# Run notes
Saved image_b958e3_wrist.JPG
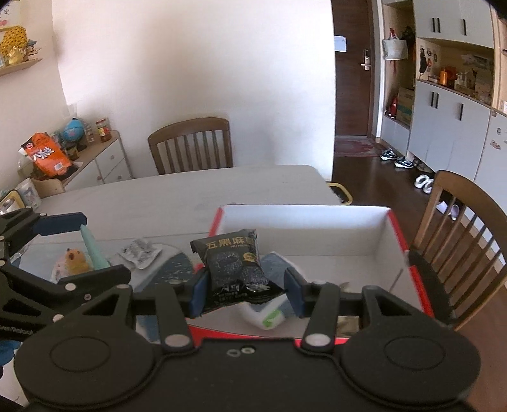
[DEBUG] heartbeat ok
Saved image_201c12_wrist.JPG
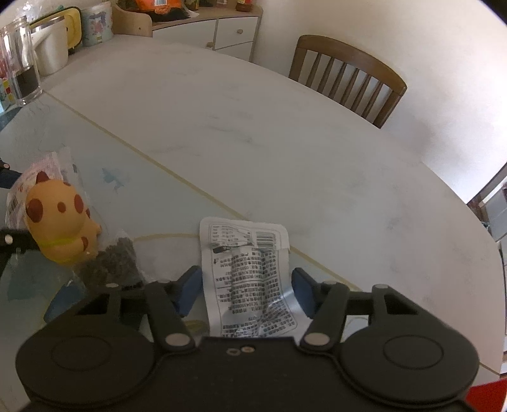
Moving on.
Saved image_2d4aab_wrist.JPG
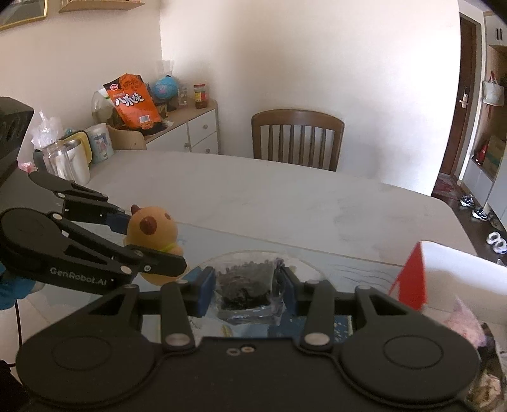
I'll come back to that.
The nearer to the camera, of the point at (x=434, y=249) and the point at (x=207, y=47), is the point at (x=434, y=249).
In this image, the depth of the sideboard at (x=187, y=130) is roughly 993 mm.
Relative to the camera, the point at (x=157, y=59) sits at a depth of 1067 mm.
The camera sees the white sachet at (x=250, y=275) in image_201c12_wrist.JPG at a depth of 162 mm.
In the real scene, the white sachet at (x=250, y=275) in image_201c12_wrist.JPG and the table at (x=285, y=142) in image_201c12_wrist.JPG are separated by 170 mm, point to point.
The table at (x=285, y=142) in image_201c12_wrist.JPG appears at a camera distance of 266 mm.
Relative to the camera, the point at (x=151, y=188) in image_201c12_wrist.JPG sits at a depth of 200 mm.
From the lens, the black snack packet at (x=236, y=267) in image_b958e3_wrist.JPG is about 136 mm away.
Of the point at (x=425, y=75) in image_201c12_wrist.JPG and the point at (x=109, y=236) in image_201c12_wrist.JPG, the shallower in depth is the point at (x=109, y=236) in image_201c12_wrist.JPG.
